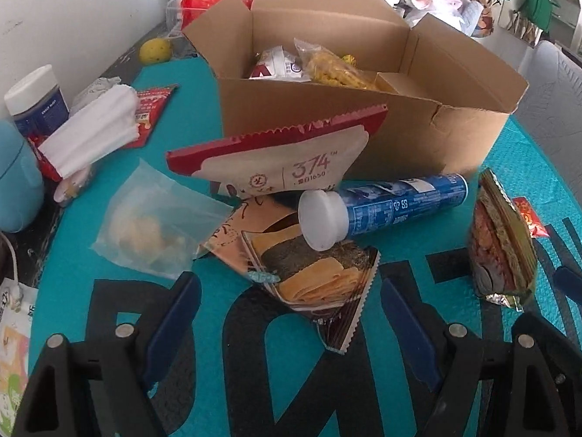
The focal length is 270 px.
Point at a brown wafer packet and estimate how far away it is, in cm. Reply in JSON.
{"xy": [327, 286], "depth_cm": 13.6}
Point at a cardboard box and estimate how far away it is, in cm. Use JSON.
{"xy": [450, 95], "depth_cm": 24.4}
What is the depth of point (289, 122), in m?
0.16
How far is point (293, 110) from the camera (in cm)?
15.6
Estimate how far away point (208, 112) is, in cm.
27.0
